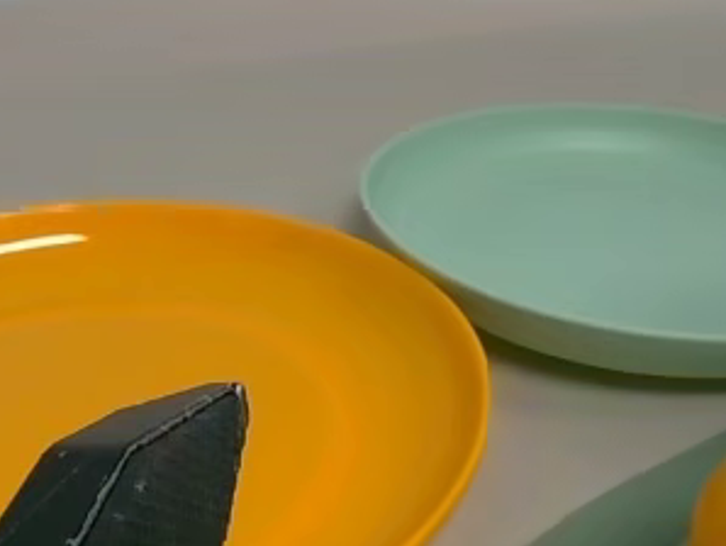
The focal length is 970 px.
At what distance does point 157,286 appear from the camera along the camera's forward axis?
0.300 m

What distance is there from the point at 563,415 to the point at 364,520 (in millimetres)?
67

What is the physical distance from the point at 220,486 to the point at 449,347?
0.501 ft

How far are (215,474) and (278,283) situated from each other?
7.87 inches

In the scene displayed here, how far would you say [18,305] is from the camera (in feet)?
0.960

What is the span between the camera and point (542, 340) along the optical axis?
0.835ft

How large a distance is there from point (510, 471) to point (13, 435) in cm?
11.9

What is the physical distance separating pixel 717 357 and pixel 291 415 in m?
0.110

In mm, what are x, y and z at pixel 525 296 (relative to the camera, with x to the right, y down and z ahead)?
(51, 7, 295)

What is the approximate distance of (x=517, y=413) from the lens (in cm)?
24.4

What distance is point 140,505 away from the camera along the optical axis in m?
0.077

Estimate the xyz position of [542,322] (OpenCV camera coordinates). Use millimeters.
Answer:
(48, 13, 251)

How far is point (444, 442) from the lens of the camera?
216 mm

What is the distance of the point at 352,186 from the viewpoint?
38.4 centimetres

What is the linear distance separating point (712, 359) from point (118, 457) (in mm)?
195

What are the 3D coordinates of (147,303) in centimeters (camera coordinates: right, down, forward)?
(-6.2, 0.9, 29.5)

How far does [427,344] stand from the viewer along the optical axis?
0.251 metres

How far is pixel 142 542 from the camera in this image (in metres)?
0.077
